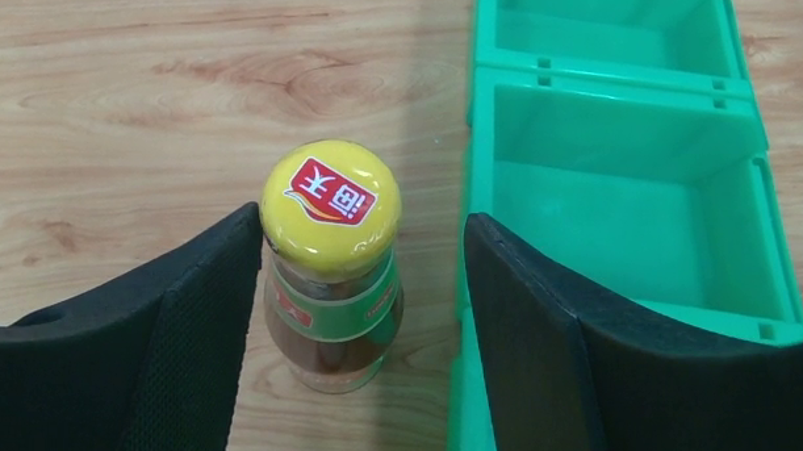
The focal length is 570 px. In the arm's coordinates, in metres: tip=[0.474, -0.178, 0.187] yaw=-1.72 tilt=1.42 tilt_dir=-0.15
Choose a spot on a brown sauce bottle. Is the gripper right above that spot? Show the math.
Brown sauce bottle: at (334, 207)
Going straight down, the gripper lands at: (359, 219)
Error right in the image ≈ -0.006 m
Error up in the image ≈ -0.007 m (as if seen from straight overhead; perspective puts the point's pixel above the landing spot)
Image right, in the arm's axes = (cos(yaw), sin(yaw)) = (cos(-1.72), sin(-1.72)) = (-0.149, -0.989)
Image up, in the arm's axes = (-sin(yaw), cos(yaw)) = (0.989, -0.149)
Move = error right × image right + error up × image up = -0.006 × (-0.149, -0.989) + (-0.007) × (0.989, -0.149) = (-0.006, 0.007) m
New position = tip + move = (0.474, -0.178) + (-0.006, 0.007) = (0.468, -0.171) m
Length of the move = √((-0.006)² + 0.007²) = 0.009 m
Lined up (within 0.02 m)? 0.009 < 0.02, so yes
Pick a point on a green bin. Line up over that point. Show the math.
Green bin: at (613, 86)
Going straight down, the gripper lands at: (359, 219)
Error right in the image ≈ 0.126 m
Error up in the image ≈ 0.115 m
Image right, in the arm's axes = (cos(yaw), sin(yaw)) = (cos(-1.72), sin(-1.72)) = (-0.149, -0.989)
Image up, in the arm's axes = (-sin(yaw), cos(yaw)) = (0.989, -0.149)
Move = error right × image right + error up × image up = 0.126 × (-0.149, -0.989) + 0.115 × (0.989, -0.149) = (0.095, -0.142) m
New position = tip + move = (0.474, -0.178) + (0.095, -0.142) = (0.569, -0.320) m
Length of the move = √(0.095² + (-0.142)²) = 0.171 m
Already lined up (within 0.02 m)? 0.171 ≥ 0.02, so no
